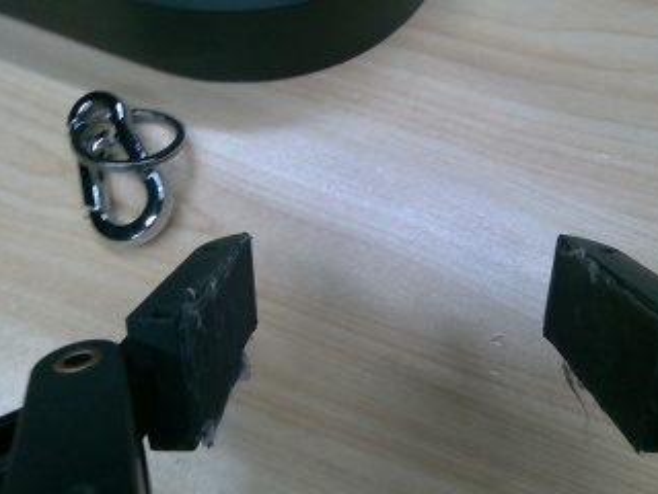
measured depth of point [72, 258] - 13.0 centimetres
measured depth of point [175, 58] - 13.9 centimetres
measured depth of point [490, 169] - 13.6 centimetres
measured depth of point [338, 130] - 14.1 centimetres
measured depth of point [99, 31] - 14.0 centimetres
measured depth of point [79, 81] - 14.7 centimetres
